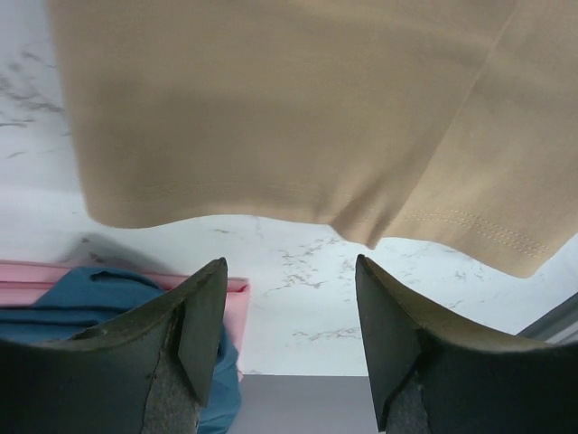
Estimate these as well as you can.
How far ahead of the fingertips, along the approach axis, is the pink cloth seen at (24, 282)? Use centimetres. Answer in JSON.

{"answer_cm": 1.9}

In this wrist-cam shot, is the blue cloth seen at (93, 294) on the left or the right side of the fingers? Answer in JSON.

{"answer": "left"}

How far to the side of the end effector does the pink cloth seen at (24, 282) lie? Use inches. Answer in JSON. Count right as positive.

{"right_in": -6.0}

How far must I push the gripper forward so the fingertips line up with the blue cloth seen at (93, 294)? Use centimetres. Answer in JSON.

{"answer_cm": 1.0}

